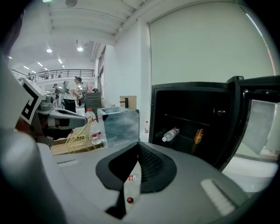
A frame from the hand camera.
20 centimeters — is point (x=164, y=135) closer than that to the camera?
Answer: Nope.
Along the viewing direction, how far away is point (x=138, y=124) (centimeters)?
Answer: About 100.8 centimeters.
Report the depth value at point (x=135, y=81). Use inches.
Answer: About 40.0 inches.
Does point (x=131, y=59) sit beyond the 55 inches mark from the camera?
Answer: Nope.
